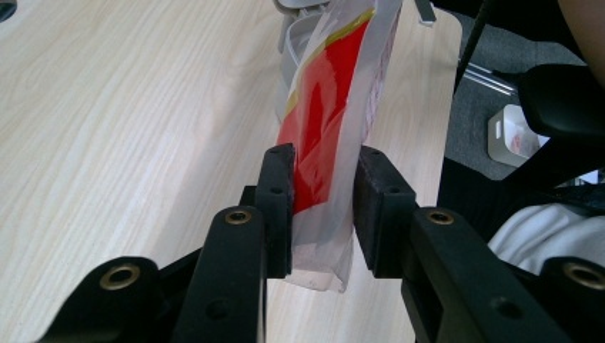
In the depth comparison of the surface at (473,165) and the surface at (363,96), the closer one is the surface at (363,96).
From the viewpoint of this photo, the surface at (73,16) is 0.335 m away.
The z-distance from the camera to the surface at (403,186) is 0.083 m.
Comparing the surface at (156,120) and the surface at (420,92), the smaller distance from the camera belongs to the surface at (156,120).
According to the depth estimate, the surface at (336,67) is 0.098 m from the camera.
